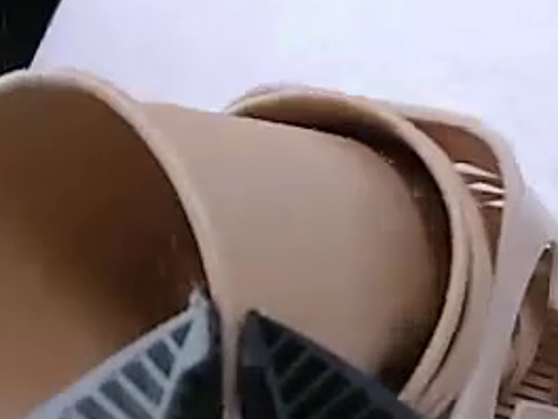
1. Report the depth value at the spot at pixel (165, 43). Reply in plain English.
The scene depth at the spot at pixel (165, 43) is 443 millimetres.
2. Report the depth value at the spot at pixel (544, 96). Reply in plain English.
The scene depth at the spot at pixel (544, 96) is 347 millimetres.
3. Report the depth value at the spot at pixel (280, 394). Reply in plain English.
The scene depth at the spot at pixel (280, 394) is 114 millimetres.
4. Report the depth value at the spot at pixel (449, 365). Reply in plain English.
The scene depth at the spot at pixel (449, 365) is 180 millimetres.
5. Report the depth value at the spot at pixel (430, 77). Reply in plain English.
The scene depth at the spot at pixel (430, 77) is 371 millimetres.
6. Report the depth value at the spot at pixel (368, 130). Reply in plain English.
The scene depth at the spot at pixel (368, 130) is 198 millimetres.
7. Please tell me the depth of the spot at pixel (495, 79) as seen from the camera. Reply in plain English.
The camera sees the spot at pixel (495, 79) at a depth of 357 millimetres.
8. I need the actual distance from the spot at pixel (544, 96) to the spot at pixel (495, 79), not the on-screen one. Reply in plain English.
The 3D distance between the spot at pixel (544, 96) and the spot at pixel (495, 79) comes to 20 millimetres.
